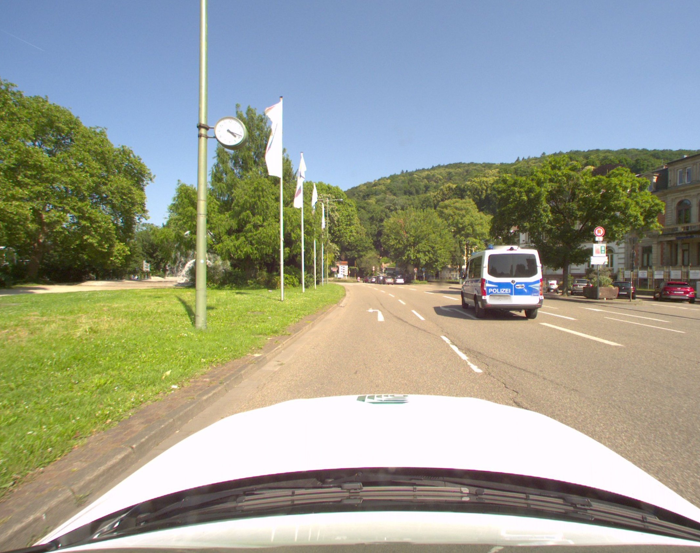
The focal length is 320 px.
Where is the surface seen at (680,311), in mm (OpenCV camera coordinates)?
(14517, 1528, 12592)

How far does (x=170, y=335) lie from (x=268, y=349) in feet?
7.22

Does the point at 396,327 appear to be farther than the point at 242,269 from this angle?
No

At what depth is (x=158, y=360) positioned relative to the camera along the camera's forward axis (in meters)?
5.29

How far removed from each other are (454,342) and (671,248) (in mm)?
39032

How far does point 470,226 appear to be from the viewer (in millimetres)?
69157

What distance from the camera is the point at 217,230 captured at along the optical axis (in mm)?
27351

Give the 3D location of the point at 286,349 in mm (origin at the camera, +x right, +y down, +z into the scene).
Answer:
(-1297, 1511, 6779)

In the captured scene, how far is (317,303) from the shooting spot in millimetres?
15694

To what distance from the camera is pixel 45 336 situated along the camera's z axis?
603cm

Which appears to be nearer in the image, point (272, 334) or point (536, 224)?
point (272, 334)

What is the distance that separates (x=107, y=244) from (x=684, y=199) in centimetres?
6237

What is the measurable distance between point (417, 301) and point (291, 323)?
10267mm

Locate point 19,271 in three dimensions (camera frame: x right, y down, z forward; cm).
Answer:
(-3629, -57, 3862)

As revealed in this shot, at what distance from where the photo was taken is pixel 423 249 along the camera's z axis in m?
57.0

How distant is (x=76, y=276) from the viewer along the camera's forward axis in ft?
197

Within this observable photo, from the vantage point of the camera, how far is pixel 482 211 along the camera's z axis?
241ft

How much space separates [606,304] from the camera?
51.3ft

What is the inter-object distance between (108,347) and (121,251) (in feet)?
133

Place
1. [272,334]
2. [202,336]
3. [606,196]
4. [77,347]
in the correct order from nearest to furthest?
1. [77,347]
2. [202,336]
3. [272,334]
4. [606,196]

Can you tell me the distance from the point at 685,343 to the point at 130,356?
433 inches

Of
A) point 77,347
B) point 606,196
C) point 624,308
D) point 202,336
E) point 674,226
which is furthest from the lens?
point 674,226

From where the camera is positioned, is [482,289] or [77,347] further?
[482,289]
